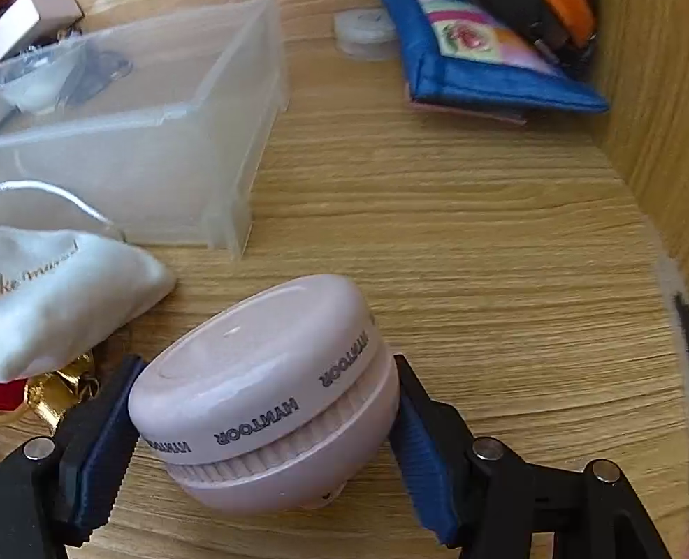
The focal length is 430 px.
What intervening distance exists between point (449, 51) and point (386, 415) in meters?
0.20

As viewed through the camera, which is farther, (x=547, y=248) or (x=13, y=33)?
(x=13, y=33)

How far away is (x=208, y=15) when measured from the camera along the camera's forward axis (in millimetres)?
241

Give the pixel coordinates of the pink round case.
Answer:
[267,393]

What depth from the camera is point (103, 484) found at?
0.222ft

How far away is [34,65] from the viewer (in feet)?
0.84

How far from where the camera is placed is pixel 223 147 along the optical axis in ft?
0.53

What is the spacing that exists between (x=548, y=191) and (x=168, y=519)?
234 mm

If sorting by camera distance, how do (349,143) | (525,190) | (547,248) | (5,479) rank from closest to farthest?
1. (5,479)
2. (547,248)
3. (525,190)
4. (349,143)

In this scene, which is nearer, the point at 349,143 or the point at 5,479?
the point at 5,479

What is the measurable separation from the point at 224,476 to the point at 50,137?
15.4cm

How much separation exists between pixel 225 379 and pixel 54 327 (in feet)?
0.28

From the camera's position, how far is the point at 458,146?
0.804 feet

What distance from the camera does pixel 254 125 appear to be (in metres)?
0.21

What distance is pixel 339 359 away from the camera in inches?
3.16

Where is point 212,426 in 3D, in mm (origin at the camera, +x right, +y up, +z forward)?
(-23, -27, 71)

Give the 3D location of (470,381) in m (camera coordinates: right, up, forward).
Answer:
(0.047, -0.037, 0.151)

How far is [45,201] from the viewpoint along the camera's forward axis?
17.6 cm
